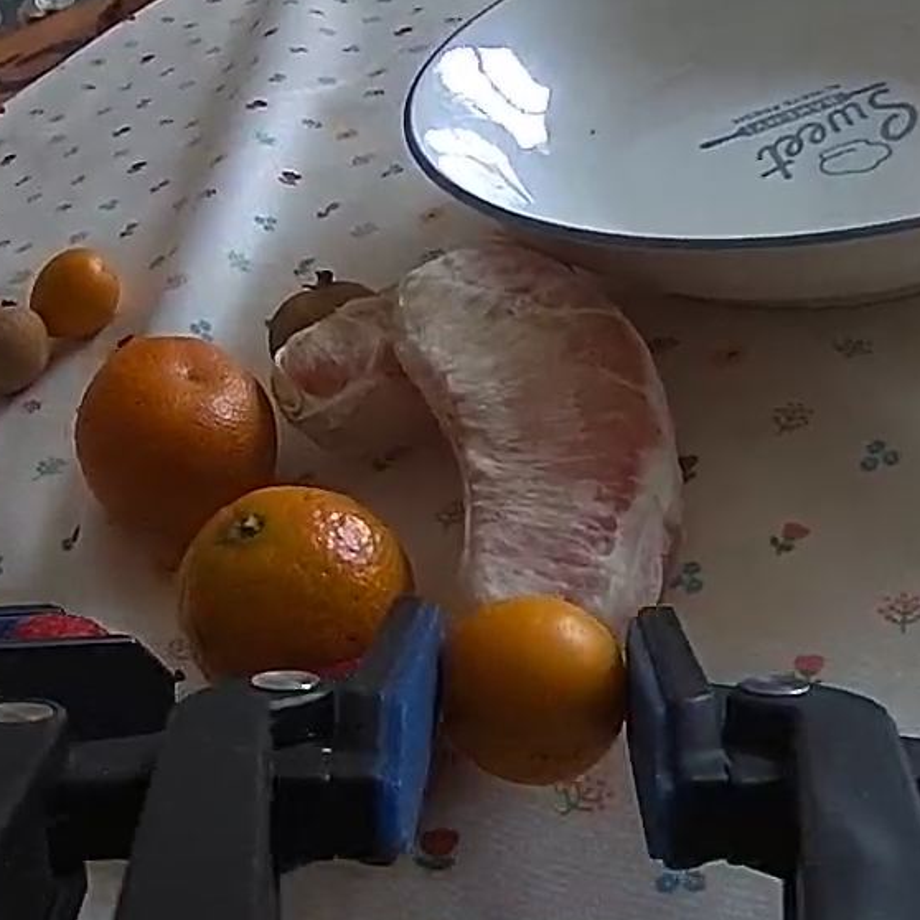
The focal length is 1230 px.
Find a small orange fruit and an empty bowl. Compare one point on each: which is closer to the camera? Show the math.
Small orange fruit: at (531, 685), depth ≈ 12.4 cm
Empty bowl: at (835, 84), depth ≈ 33.0 cm
Comparison: 12.4 < 33.0
Answer: small orange fruit
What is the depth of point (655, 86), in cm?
34.9
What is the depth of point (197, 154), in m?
0.422
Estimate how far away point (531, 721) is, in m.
0.123
